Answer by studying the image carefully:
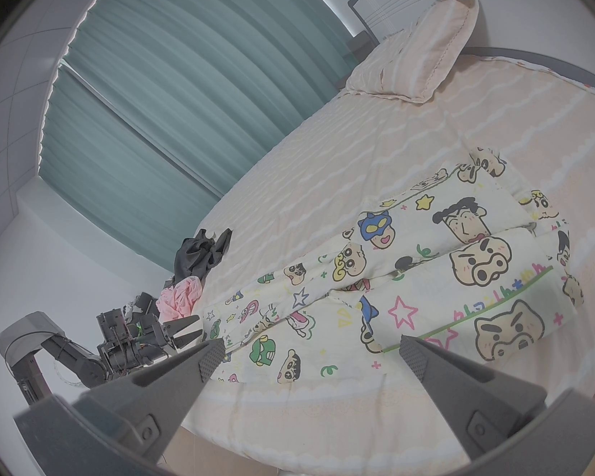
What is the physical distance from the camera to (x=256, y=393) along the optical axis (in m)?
0.210

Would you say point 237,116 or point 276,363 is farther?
point 237,116

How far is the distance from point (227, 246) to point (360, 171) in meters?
0.506

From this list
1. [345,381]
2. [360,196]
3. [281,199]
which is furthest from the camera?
[281,199]

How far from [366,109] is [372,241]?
1.798 ft

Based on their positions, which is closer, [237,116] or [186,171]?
[237,116]

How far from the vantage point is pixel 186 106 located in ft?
3.964

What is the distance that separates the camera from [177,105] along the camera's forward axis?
118.6 cm

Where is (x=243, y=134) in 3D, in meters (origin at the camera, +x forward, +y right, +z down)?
(1.412, -0.454, -0.855)

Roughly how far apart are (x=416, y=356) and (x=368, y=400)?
4.39 inches

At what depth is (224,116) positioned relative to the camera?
4.282 feet

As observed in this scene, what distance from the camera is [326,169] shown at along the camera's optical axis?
0.444m

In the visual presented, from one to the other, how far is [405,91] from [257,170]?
0.907 metres

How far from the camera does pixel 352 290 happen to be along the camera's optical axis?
201 mm

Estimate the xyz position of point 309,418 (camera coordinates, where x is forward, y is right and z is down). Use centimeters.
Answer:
(14.8, 1.0, 19.3)

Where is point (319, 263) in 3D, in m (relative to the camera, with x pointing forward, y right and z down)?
(0.253, 0.031, 0.036)

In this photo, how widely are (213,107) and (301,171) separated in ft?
4.208

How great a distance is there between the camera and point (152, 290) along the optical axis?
2066 millimetres

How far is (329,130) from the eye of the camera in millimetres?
629

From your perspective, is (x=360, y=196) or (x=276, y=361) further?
(x=360, y=196)

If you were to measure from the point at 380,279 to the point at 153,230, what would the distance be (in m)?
2.511

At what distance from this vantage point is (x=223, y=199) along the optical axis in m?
1.430

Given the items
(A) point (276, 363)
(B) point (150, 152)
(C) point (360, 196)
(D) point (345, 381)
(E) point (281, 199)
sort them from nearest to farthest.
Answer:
(D) point (345, 381), (A) point (276, 363), (C) point (360, 196), (E) point (281, 199), (B) point (150, 152)
